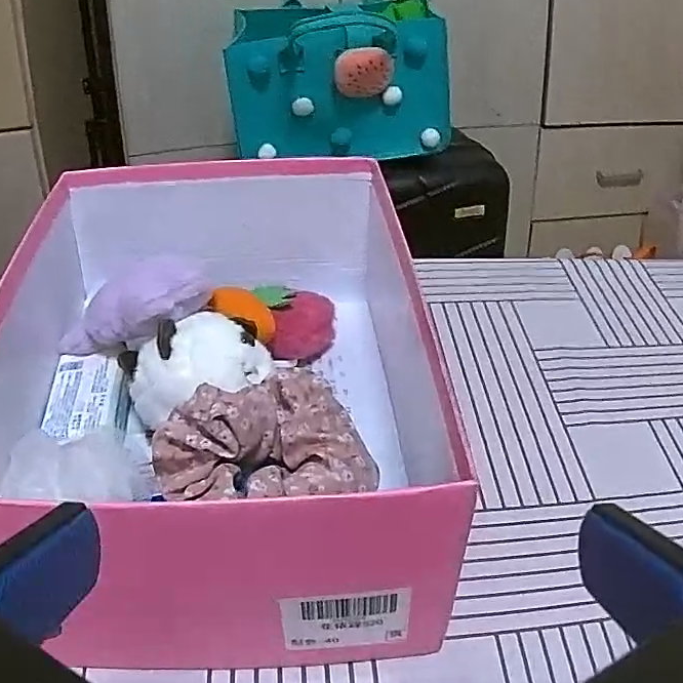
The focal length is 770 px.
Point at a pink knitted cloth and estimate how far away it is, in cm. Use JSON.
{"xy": [274, 437], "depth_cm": 34.5}
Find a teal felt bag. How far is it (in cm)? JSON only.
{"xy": [320, 81], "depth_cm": 95.7}
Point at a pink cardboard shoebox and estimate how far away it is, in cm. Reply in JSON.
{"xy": [200, 580], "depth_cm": 26.0}
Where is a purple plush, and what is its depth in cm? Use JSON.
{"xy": [155, 289], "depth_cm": 38.5}
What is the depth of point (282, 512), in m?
0.241
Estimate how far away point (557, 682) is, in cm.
29.1
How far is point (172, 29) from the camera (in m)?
1.059
